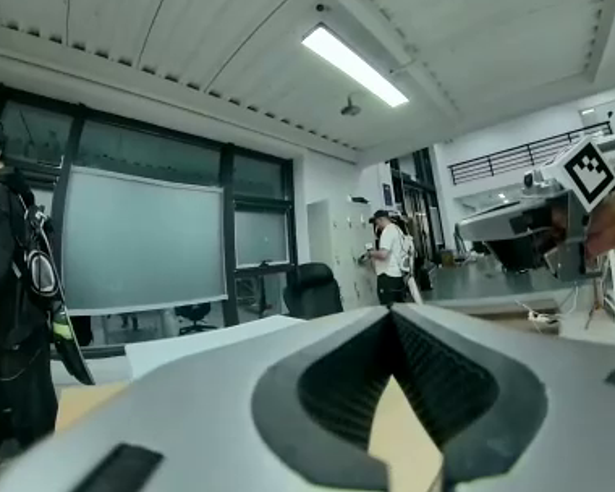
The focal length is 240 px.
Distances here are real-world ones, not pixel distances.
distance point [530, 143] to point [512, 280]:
425 cm
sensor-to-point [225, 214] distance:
308 cm
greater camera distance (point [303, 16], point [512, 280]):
point [512, 280]
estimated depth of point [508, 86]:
190 cm
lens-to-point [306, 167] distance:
350 cm
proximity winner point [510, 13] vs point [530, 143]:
point [510, 13]
